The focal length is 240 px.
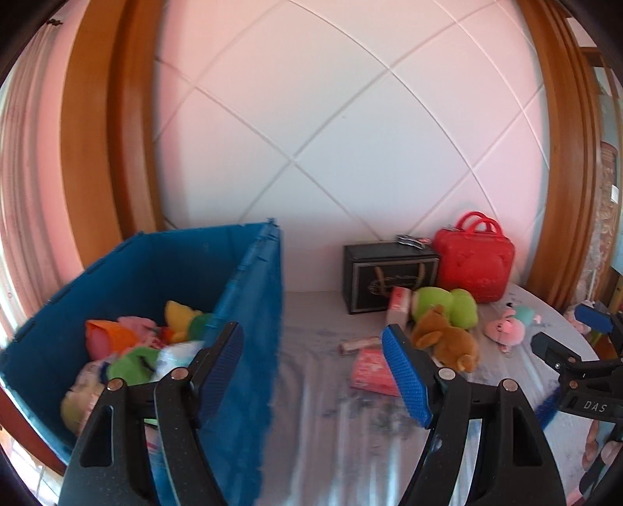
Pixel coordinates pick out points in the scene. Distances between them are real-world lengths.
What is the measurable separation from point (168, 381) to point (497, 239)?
0.809 m

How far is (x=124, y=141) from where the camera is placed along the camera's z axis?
469 millimetres

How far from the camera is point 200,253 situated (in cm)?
56.5

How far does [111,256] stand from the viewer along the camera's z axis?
40.9 centimetres

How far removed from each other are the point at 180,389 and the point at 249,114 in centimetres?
68.6

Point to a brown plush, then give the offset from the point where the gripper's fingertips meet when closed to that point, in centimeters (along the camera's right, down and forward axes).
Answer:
(447,342), offset (29.4, 13.6, 30.0)

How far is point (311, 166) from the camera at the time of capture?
2.074 ft

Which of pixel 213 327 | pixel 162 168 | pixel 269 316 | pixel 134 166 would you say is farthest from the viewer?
pixel 162 168

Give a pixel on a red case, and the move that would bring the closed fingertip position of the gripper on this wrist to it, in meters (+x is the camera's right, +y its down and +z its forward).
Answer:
[472,258], offset (0.471, -0.047, 0.448)

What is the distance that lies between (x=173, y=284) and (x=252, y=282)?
424mm

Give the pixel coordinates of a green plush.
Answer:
(447, 308)

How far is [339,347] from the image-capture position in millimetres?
563

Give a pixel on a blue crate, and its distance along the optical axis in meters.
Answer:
(253, 311), 0.282 meters

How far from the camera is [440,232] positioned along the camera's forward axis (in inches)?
25.80

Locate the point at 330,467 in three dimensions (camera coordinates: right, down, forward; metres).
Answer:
(0.034, 0.343, 0.290)

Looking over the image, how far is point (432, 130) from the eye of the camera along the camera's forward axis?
570 millimetres

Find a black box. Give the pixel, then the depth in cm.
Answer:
(388, 273), 62.7 cm

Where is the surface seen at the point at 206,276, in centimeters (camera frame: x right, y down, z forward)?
(-27.1, 3.8, 59.0)

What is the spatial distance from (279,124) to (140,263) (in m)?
0.526

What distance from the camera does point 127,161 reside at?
0.497 m

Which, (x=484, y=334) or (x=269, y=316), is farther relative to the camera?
(x=484, y=334)

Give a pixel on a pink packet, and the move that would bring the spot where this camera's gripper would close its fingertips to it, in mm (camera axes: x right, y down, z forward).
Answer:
(371, 371), offset (123, 182, 302)

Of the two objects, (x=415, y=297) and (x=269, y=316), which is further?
(x=415, y=297)
